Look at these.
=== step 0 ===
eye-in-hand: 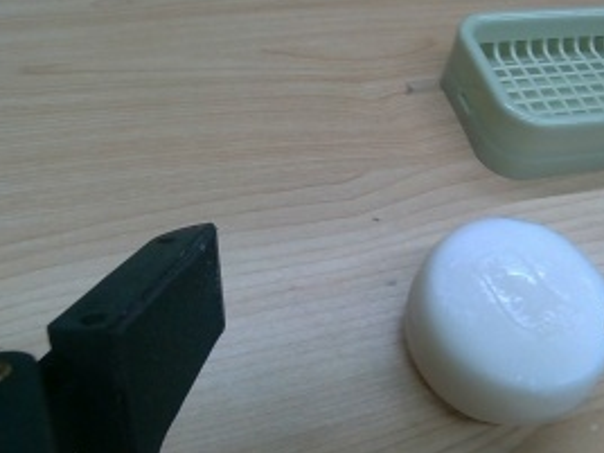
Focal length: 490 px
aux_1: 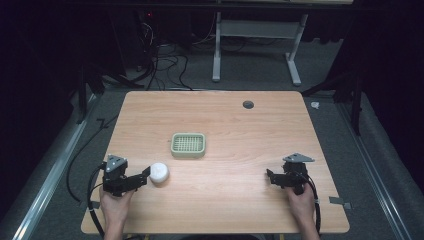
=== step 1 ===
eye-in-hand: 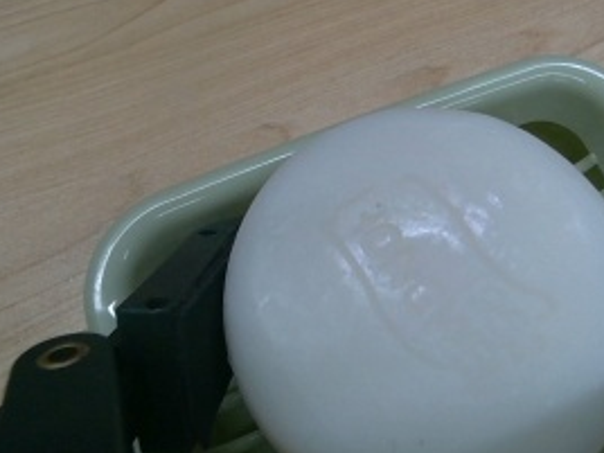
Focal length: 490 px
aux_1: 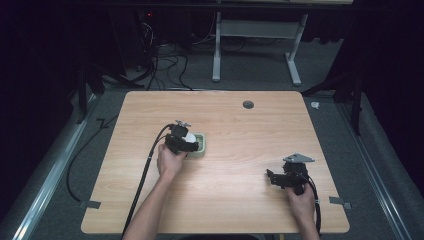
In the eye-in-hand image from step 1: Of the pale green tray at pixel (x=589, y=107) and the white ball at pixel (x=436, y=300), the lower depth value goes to the white ball.
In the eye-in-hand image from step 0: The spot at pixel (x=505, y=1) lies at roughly 30.5cm from the camera.
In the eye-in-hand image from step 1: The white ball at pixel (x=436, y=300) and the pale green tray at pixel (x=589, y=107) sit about 7.0cm from each other.
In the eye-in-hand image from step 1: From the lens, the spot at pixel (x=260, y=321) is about 7.0cm away.
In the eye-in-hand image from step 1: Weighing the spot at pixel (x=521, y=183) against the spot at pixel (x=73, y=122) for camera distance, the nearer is the spot at pixel (x=521, y=183).
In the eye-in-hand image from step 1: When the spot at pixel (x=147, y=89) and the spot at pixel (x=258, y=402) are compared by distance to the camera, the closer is the spot at pixel (x=258, y=402).
